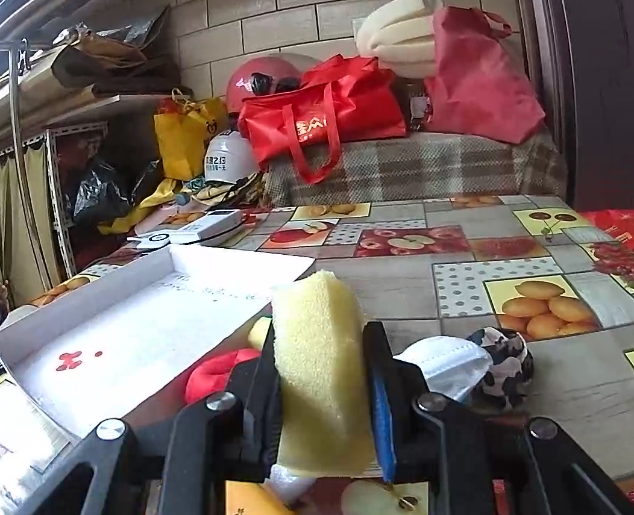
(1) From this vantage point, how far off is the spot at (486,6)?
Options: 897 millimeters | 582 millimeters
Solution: 897 millimeters
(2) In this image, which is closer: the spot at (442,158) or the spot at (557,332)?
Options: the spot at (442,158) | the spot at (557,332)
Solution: the spot at (557,332)
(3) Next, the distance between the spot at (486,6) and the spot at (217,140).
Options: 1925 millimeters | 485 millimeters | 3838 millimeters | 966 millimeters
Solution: 966 millimeters
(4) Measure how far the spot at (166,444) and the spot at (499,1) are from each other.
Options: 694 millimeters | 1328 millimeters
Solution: 1328 millimeters
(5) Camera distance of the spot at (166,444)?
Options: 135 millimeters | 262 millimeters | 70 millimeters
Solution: 70 millimeters
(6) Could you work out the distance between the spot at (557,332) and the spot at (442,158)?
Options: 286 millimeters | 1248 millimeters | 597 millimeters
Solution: 597 millimeters
